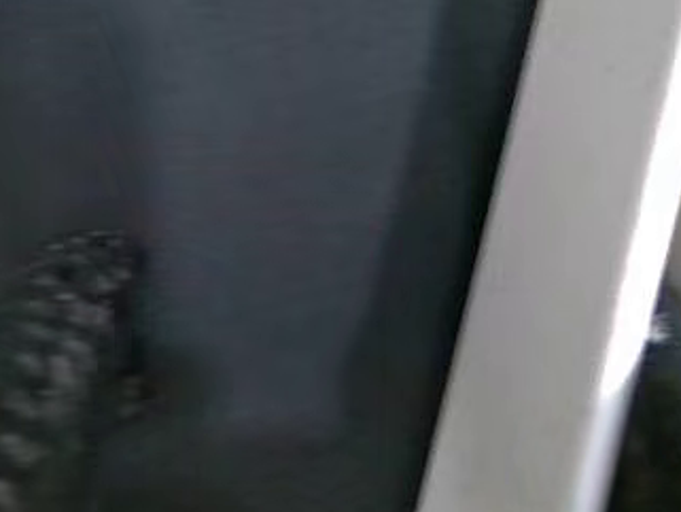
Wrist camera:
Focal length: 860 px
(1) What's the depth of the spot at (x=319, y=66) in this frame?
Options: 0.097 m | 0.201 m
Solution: 0.097 m
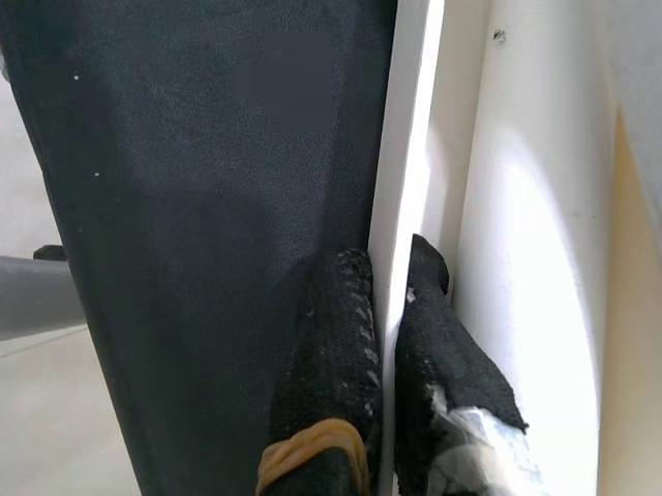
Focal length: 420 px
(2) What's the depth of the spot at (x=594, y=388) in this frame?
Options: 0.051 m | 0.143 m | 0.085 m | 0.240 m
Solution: 0.085 m
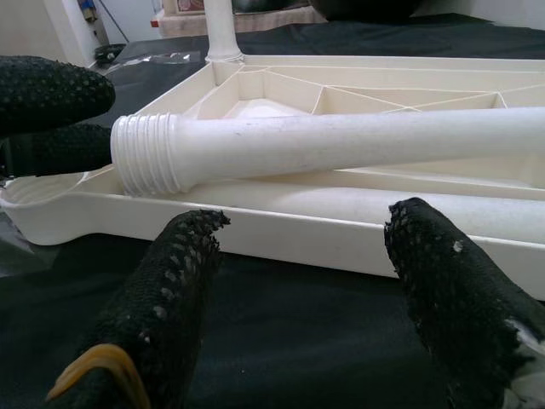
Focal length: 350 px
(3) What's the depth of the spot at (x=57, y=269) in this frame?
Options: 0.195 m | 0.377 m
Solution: 0.195 m
